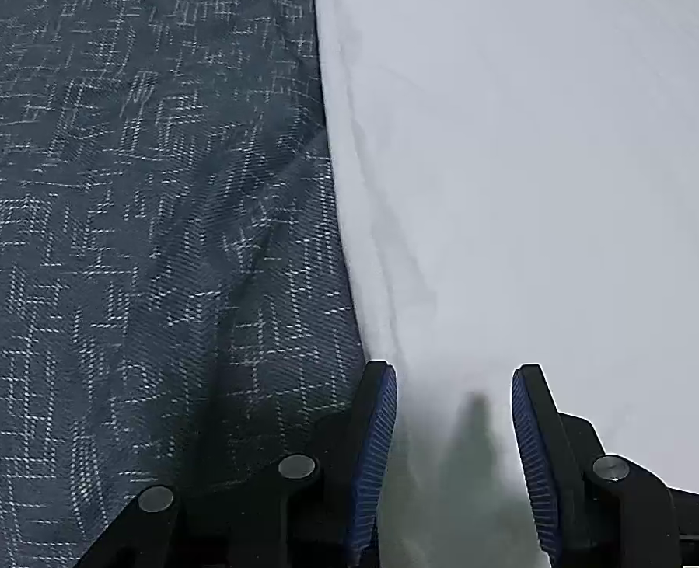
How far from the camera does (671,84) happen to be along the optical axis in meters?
0.26

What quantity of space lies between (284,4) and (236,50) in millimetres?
41

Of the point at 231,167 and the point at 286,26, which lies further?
the point at 286,26

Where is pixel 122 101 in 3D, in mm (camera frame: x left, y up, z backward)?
(99, 72, -175)

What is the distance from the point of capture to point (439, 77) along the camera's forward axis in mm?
204

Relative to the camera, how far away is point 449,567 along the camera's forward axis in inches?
5.31

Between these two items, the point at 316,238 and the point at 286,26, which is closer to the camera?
the point at 316,238

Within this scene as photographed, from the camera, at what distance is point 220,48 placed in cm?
19.4

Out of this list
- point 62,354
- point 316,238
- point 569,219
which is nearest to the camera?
point 62,354

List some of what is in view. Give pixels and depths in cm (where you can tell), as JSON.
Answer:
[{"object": "white polo shirt", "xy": [567, 147], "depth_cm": 20.8}, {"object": "blue bed cover", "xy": [22, 106]}]

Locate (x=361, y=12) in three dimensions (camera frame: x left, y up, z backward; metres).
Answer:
(-0.001, 0.131, -0.207)

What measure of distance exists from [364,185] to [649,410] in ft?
0.50

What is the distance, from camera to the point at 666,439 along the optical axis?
16.6 cm

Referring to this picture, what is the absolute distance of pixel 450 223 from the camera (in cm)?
17.9

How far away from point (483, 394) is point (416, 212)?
2.80 inches

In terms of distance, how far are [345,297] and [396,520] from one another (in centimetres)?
7.5

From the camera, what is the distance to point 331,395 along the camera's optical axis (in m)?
0.15

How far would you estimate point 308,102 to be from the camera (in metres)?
0.19
